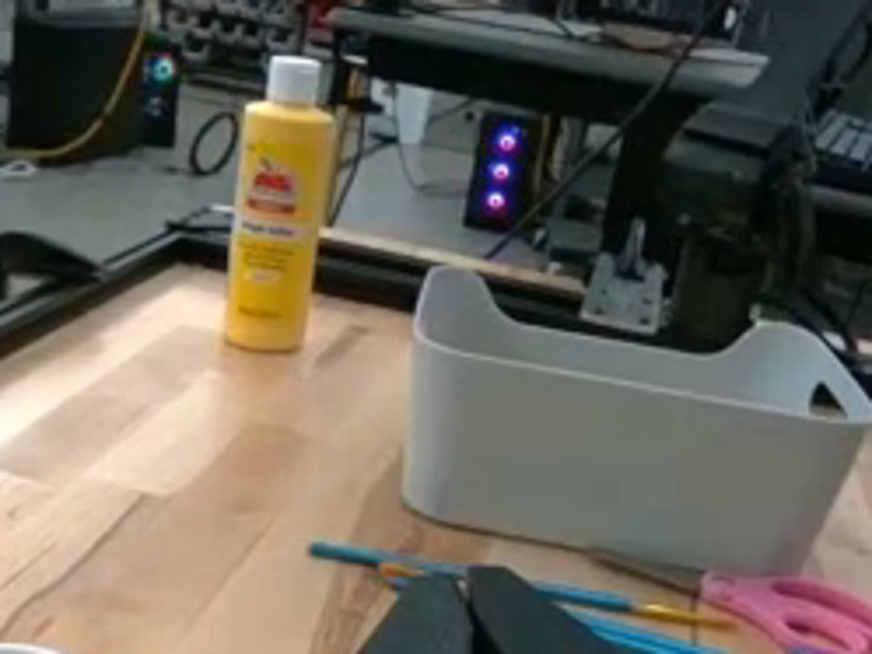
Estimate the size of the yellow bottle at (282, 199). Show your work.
Real size ≈ 16.1 cm
Endpoints: (268, 346), (297, 57)
Apparent size = √((297 - 268)² + (346 - 57)²) = 290 px
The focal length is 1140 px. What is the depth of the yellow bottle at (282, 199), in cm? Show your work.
Depth = focal length × real size / apparent size = 1140 × 16.1 / 290 = 63.3 cm
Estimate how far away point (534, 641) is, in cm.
8.7
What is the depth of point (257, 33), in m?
4.656
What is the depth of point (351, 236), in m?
0.864
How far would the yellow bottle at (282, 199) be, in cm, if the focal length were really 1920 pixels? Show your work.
Depth = focal length × real size / apparent size = 1920 × 16.1 / 290 = 106.6 cm
